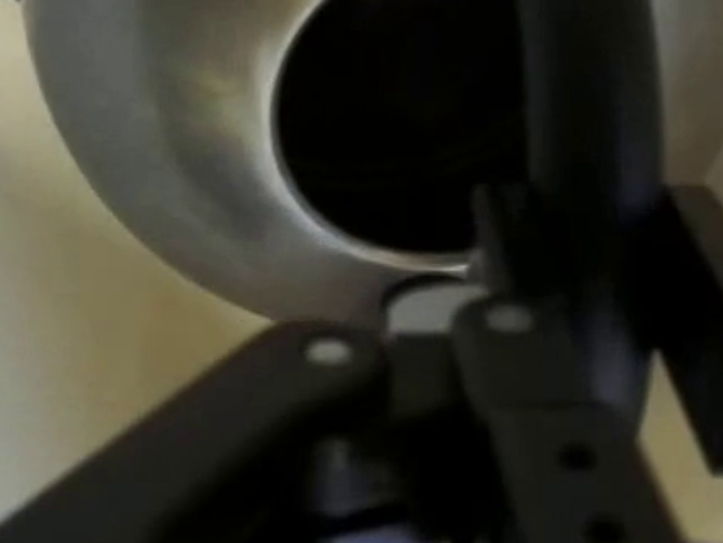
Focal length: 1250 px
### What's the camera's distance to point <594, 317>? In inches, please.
Around 6.3 inches.

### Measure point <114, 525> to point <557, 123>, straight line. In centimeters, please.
Around 8.5 centimeters.

